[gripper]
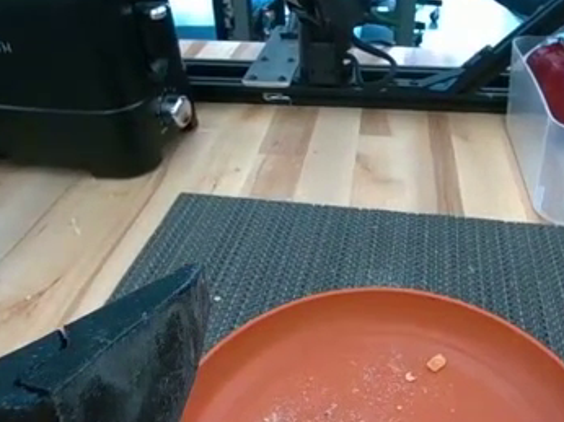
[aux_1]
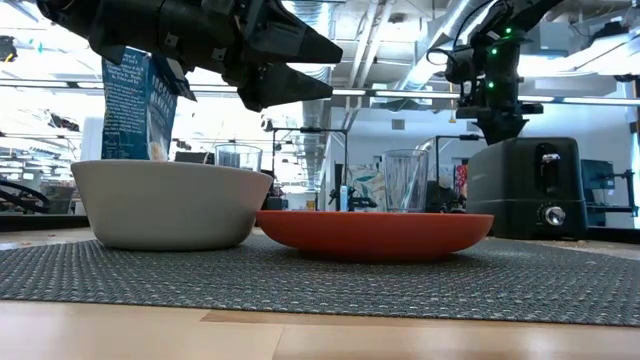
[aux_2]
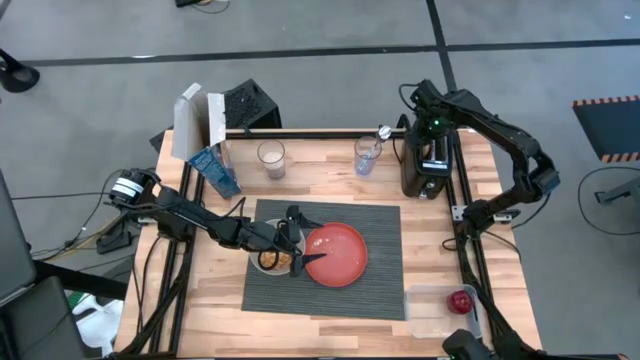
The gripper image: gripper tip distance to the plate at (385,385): 175 mm
